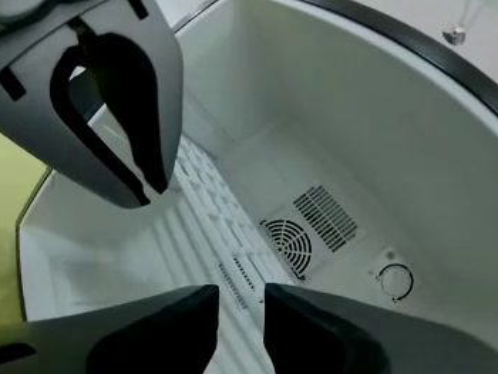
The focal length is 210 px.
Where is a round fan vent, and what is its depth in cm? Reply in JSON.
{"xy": [290, 241], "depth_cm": 28.1}
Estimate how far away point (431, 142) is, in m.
0.109
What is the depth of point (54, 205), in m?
0.229
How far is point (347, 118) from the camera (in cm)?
18.9
